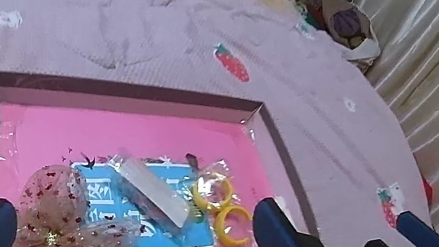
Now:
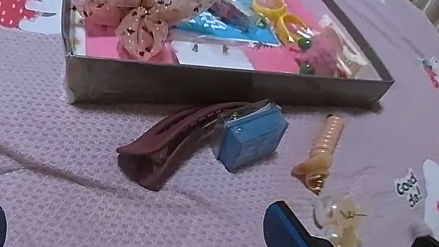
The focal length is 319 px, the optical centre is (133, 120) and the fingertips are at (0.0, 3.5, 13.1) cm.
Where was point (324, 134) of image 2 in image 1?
out of view
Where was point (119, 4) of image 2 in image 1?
[22, 245]
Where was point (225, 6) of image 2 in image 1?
[156, 209]
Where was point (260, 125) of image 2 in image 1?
out of view
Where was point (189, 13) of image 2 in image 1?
out of view
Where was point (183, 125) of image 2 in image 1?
out of view
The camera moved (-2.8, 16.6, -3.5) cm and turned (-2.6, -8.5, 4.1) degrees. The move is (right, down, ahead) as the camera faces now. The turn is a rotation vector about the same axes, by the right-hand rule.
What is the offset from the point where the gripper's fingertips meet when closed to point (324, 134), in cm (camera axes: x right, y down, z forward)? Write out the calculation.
Match in image 1: out of view, so can't triangulate
Depth ≈ 21.6 cm
Right of the camera ≈ 14.9 cm
Down from the camera ≈ 1.1 cm
From the fingertips = (right, down, depth) - fingertips = (14.9, 1.1, 21.6) - (0.0, 3.5, 13.1) = (14.9, -2.4, 8.5) cm
Would closing now pinch that exact spot? no
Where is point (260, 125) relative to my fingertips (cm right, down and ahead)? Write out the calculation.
Match in image 1: out of view, so can't triangulate
Depth ≈ 18.3 cm
Right of the camera ≈ 7.8 cm
Down from the camera ≈ 0.4 cm
From the fingertips = (right, down, depth) - fingertips = (7.8, 0.4, 18.3) - (0.0, 3.5, 13.1) = (7.8, -3.1, 5.2) cm
Would closing now pinch that exact spot? no
